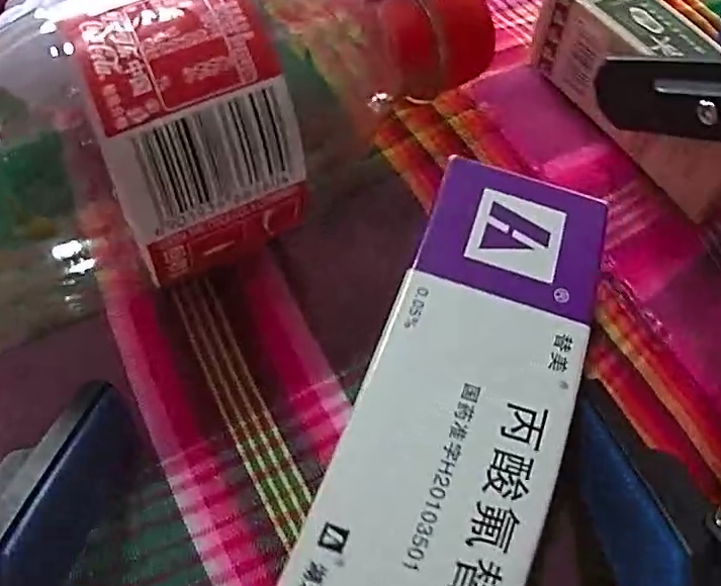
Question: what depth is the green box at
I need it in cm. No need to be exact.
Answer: Roughly 15 centimeters

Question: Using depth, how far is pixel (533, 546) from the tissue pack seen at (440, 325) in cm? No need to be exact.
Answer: Tissue pack not found

